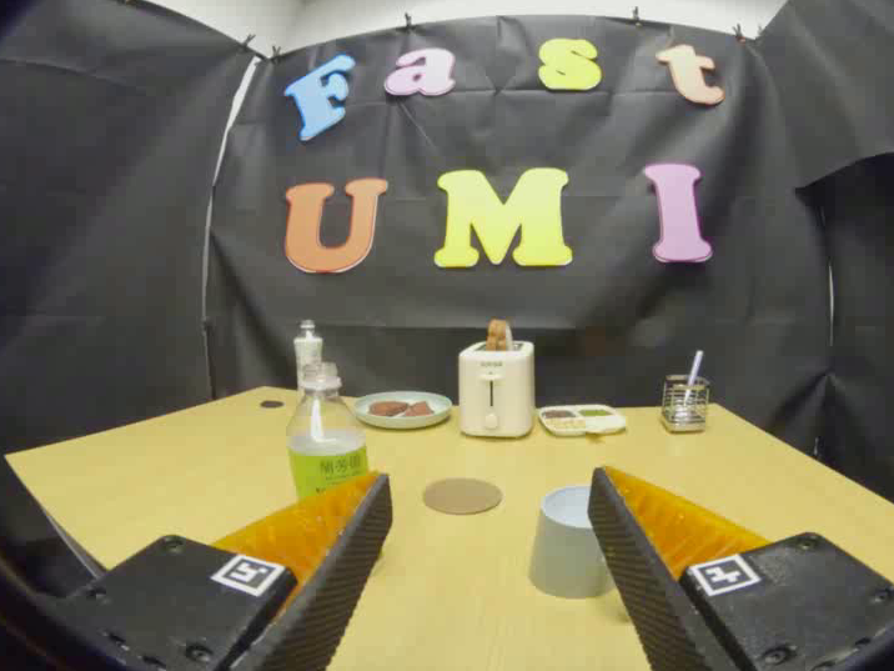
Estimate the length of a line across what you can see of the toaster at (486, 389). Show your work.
True size ≈ 12.8 cm
Edges: (458, 389), (533, 389)
Size in pixels = 533 - 458 = 75 px
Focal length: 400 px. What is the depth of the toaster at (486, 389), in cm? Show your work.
Depth = focal length · true size / size in pixels = 400 · 12.8 / 75 = 68.3 cm
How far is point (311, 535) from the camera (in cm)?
9.1
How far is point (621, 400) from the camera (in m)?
0.940
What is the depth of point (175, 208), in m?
0.845
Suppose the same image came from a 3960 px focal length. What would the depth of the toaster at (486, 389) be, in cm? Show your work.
Depth = focal length · true size / size in pixels = 3960 · 12.8 / 75 = 675.8 cm
